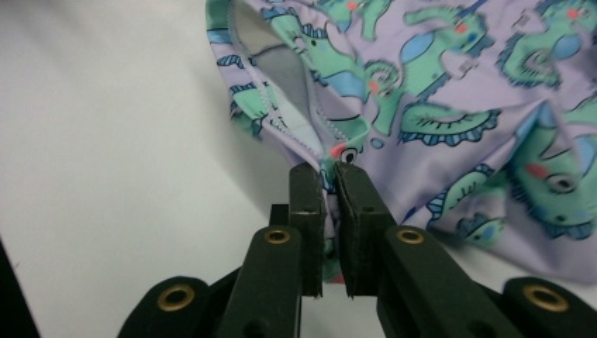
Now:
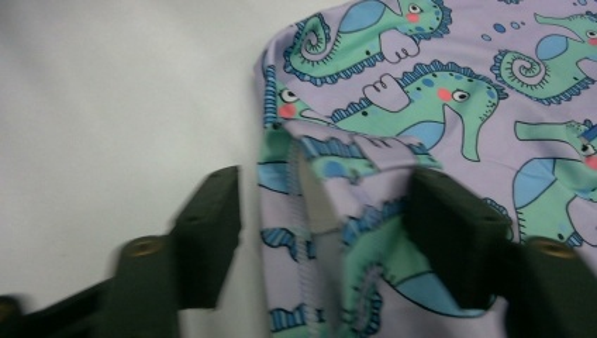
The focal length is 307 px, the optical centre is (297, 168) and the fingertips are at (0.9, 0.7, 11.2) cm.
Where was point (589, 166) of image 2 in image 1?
[457, 31]
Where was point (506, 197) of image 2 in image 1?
[395, 59]
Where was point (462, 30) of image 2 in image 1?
out of view
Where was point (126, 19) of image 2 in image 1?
out of view
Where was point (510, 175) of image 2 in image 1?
[399, 46]
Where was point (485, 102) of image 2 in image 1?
[380, 5]
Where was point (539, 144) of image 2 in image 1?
[422, 24]
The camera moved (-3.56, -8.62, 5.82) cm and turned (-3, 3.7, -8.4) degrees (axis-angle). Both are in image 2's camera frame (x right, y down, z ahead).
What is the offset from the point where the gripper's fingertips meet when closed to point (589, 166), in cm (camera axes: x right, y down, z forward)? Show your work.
Match in image 1: (457, 31)
Lens distortion: small
Corrected for the turn = (457, 31) rotated by (3, -3.7, 8.4) degrees = (455, 40)
Shift in x = 455 − 589 = -134 px
Pixels from centre = 455 − 297 = 158 px
Depth = (focal length × move right − pixels from centre × move ahead) / shift = (307 × (-3.56) − 158 × 5.82) / (-134) = (-1092.92 − 919.56) / (-134) = -2012.48 / (-134) = 15.0 cm
Right of the camera = (x − centre x) × depth / focal length = (589 − 297) × 15.0 / 307 = 14.3 cm
Down from the camera = (y − centre y) × depth / focal length = (166 − 168) × 15.0 / 307 = -0.1 cm
Offset = (right, down, depth) − fingertips = (14.3, -0.1, 15.0) − (0.9, 0.7, 11.2) = (13.4, -0.8, 3.8) cm
Between the fingers? no
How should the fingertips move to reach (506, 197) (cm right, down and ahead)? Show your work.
Match in image 1: (395, 59)
Lens distortion: small
Corrected for the turn = (395, 59) rotated by (3, -3.7, 8.4) degrees = (391, 57)
Shift in y = 57 − 197 = -140 px
Pixels from centre = 57 − 168 = -111 px
Depth = (focal length × move down − pixels from centre × move ahead) / shift = (307 × (-8.62) − (-111) × 5.82) / (-140) = (-2646.34 − (-646.02)) / (-140) = -2000.32 / (-140) = 14.3 cm
Right of the camera = (x − centre x) × depth / focal length = (506 − 297) × 14.3 / 307 = 9.7 cm
Down from the camera = (y − centre y) × depth / focal length = (197 − 168) × 14.3 / 307 = 1.4 cm
Offset = (right, down, depth) − fingertips = (9.7, 1.4, 14.3) − (0.9, 0.7, 11.2) = (8.8, 0.7, 3.1) cm
Between the fingers? no
